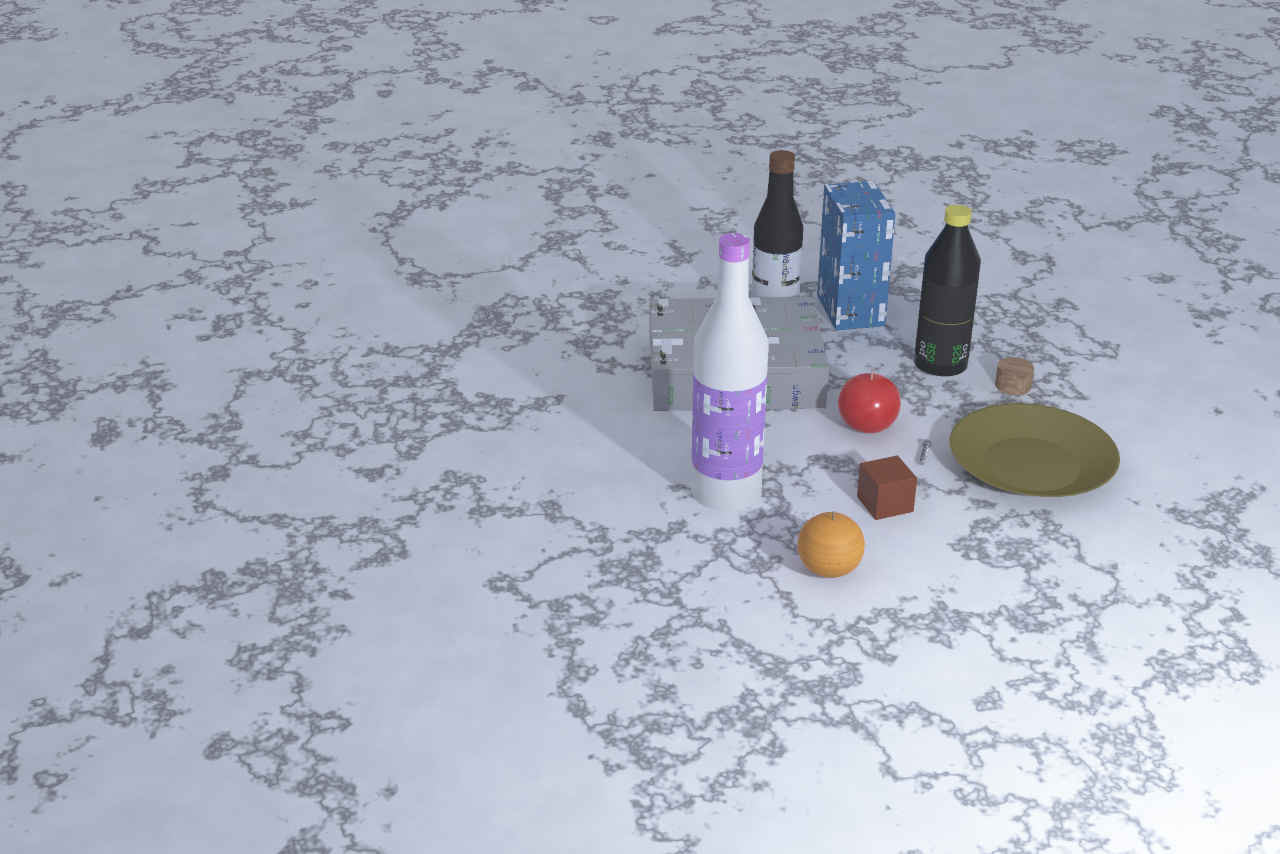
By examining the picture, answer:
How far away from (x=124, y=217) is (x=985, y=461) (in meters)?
1.276

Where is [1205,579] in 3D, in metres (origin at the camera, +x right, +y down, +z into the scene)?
(0.565, 0.152, 1.622)

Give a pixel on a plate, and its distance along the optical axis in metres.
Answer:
(1034, 450), 1.806 metres

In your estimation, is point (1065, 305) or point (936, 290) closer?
point (936, 290)

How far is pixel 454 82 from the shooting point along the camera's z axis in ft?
8.976

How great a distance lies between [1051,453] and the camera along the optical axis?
1801 millimetres

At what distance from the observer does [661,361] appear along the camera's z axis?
1.865 meters

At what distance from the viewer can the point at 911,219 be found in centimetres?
229.8

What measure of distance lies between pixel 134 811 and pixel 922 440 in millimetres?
930

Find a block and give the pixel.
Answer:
[886, 487]

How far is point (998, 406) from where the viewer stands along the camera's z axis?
1.845m

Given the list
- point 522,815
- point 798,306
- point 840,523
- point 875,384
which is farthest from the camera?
point 798,306

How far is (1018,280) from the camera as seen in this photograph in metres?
2.146

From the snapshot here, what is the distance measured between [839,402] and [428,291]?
1.973ft

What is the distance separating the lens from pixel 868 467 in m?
1.708

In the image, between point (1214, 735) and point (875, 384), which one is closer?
point (1214, 735)

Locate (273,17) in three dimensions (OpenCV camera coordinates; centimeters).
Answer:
(-67.9, -75.9, 300.7)

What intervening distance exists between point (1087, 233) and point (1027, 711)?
99.2 centimetres

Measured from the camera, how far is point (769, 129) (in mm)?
2567
